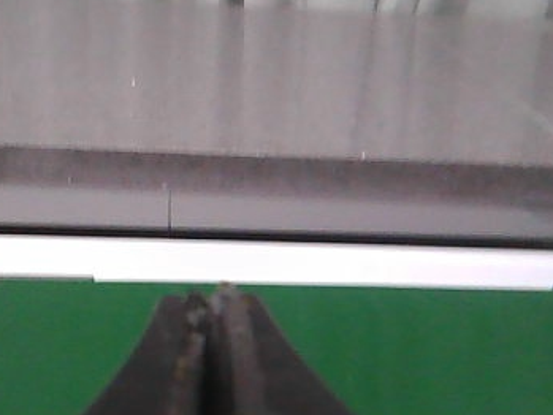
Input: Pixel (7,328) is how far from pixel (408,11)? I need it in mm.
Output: roughly 948 millimeters
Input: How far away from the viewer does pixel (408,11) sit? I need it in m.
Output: roughly 1.253 meters
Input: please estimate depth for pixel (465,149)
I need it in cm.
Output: roughly 74.1 centimeters
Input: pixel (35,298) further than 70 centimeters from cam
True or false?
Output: false
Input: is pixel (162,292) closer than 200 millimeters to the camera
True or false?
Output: false
